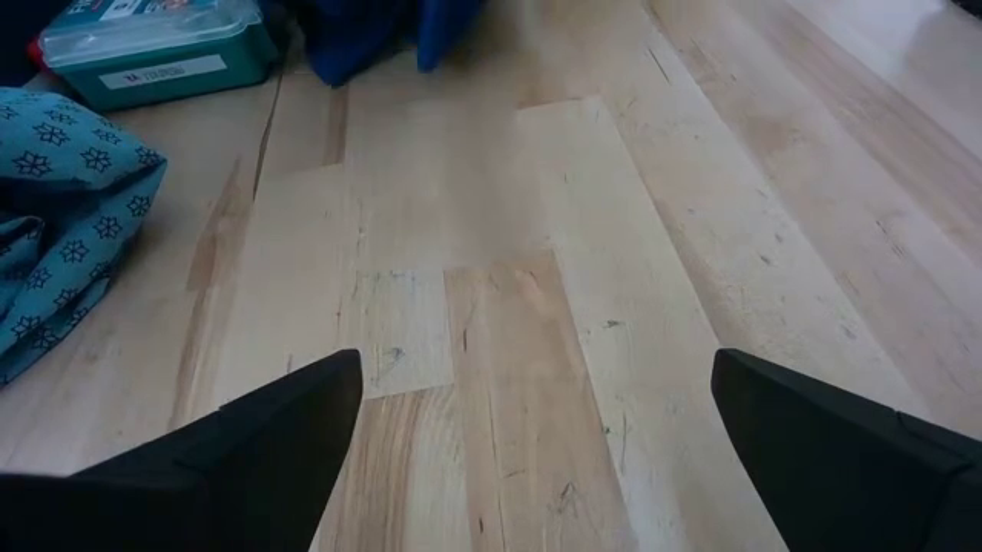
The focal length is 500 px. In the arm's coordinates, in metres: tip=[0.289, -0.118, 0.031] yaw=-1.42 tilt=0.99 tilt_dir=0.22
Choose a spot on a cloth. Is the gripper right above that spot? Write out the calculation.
Cloth: pixel (80, 174)
Spot straight below the gripper: (549, 443)
Error right in the picture ≈ -0.173 m
Error up in the picture ≈ 0.098 m
Picture right, in the arm's axes = (cos(yaw), sin(yaw)) = (cos(-1.42), sin(-1.42)) = (0.150, -0.989)
Picture up, in the arm's axes = (-sin(yaw), cos(yaw)) = (0.989, 0.150)
Move = error right · picture right + error up · picture up = -0.173 · (0.150, -0.989) + 0.098 · (0.989, 0.150) = (0.071, 0.186) m
Target = tip + move = (0.289, -0.118) + (0.071, 0.186) = (0.360, 0.068) m
Length of the move = √(0.071² + 0.186²) = 0.199 m
Lined up (within 0.02 m)? 0.199 ≥ 0.02, so no
